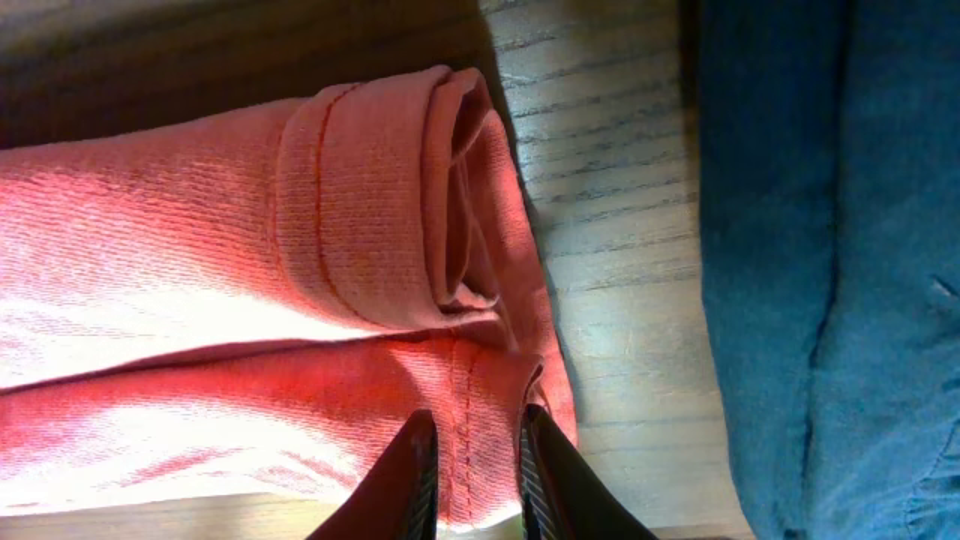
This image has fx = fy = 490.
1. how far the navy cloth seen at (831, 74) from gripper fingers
0.08 m away.
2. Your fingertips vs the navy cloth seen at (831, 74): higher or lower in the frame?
In the frame, the fingertips appear lower than the navy cloth seen at (831, 74).
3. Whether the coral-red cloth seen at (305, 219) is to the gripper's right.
No
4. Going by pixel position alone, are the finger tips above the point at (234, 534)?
Yes.
